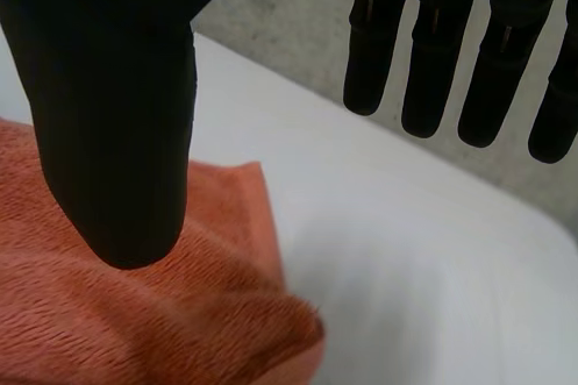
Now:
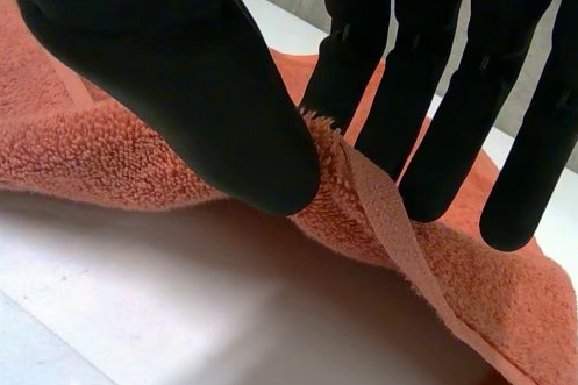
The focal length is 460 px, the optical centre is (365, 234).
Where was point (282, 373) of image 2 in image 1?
out of view
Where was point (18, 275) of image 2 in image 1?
out of view
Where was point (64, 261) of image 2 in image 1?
out of view
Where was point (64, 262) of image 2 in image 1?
out of view
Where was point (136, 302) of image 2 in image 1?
out of view
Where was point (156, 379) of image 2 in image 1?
out of view
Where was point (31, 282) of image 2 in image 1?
out of view
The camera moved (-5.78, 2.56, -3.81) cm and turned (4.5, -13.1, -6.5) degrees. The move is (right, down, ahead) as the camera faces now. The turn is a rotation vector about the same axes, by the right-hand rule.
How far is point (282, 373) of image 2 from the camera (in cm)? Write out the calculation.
Match in image 1: out of view, so can't triangulate
Estimated depth ≈ 16.4 cm
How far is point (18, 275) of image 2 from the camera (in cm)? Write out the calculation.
Match in image 1: out of view, so can't triangulate
Estimated depth ≈ 15.2 cm
